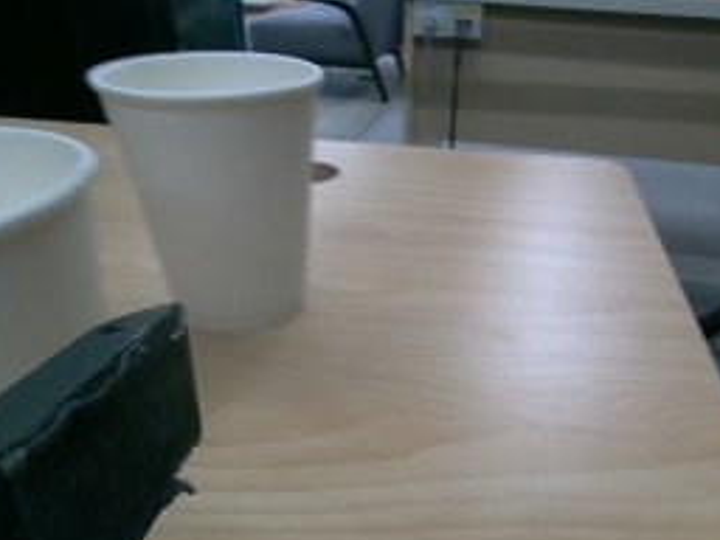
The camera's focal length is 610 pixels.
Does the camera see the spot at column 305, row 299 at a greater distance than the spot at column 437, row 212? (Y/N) N.
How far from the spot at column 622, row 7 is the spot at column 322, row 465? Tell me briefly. It's about 150.0 centimetres.
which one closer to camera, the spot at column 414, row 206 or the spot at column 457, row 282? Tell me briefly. The spot at column 457, row 282 is closest.
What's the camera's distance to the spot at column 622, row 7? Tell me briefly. It's roughly 138.6 centimetres from the lens.
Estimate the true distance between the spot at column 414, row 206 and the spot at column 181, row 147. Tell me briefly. About 20.8 centimetres.
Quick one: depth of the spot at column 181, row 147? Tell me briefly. Close to 23.8 centimetres.
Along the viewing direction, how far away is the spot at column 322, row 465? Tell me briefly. It's roughly 21.4 centimetres from the lens.
